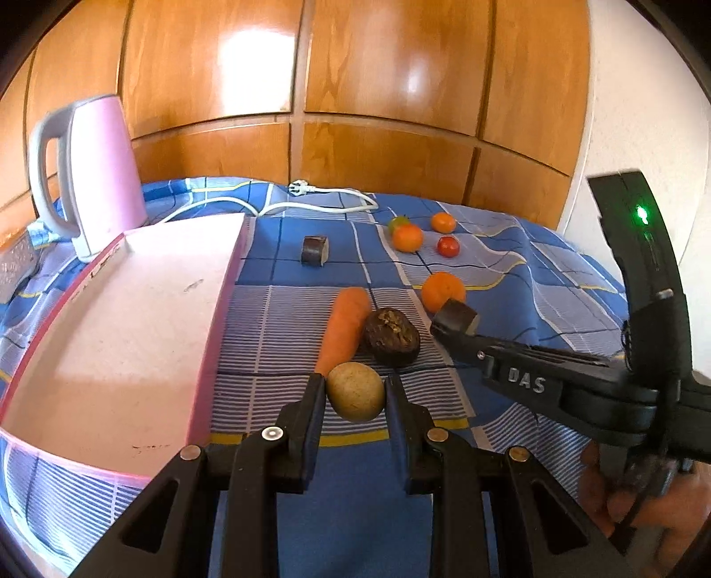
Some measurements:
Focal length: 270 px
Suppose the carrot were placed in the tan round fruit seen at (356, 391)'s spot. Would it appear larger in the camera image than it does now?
yes
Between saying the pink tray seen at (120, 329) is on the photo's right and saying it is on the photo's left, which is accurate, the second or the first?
the second
